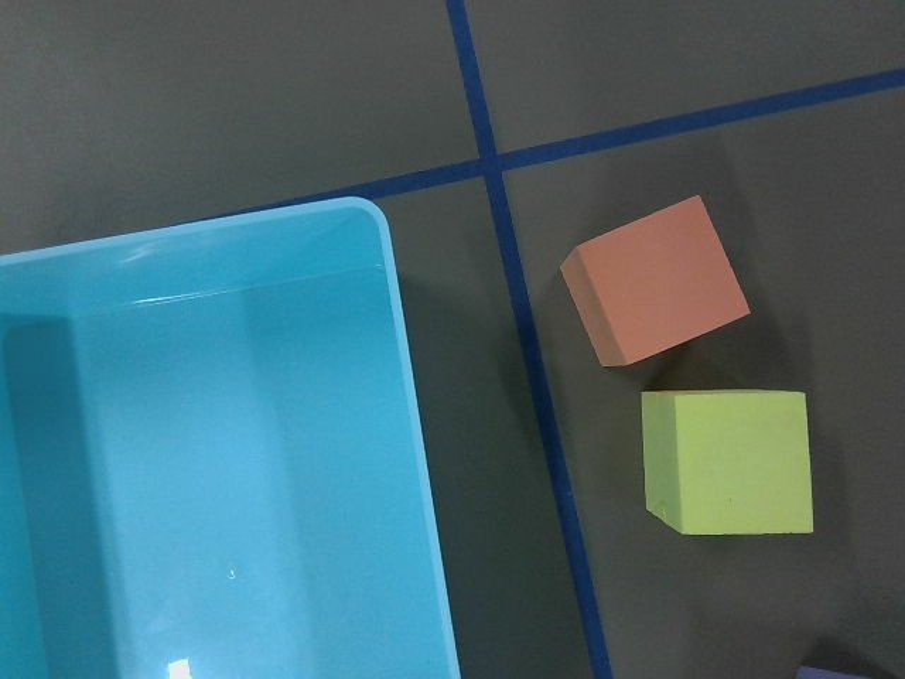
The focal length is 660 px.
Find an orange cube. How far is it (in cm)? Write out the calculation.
Location: (652, 283)
Opposite edges: (628, 225), (677, 342)
Apparent size = √((677 − 628)² + (342 − 225)²) = 127 px
Real size ≈ 5.9 cm
Distance from the camera = focal length × real size / apparent size = 660 × 5.9 / 127 = 30.7 cm
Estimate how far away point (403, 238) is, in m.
0.363
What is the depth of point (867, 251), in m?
0.359
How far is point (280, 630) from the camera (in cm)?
35.2
